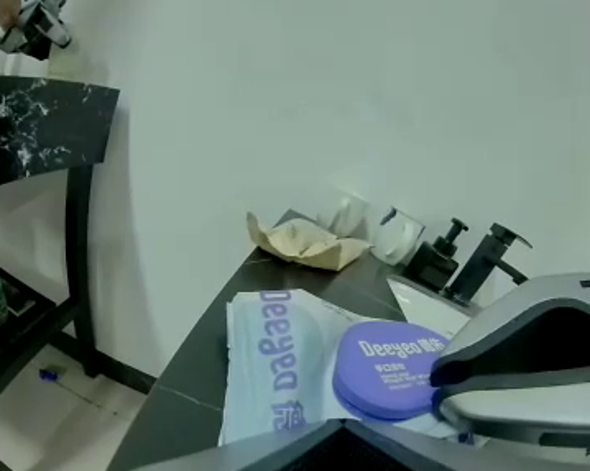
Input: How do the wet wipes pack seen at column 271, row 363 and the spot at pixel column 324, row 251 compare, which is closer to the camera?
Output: Pretty sure it's the wet wipes pack seen at column 271, row 363.
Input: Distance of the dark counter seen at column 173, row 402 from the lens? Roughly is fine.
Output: That's 8cm.
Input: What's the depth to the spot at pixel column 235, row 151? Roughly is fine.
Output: 48cm or so.
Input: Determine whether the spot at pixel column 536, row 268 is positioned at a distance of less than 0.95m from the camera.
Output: Yes
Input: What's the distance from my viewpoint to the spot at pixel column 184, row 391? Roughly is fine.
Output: Roughly 9cm.
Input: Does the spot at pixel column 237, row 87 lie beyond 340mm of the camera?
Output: Yes
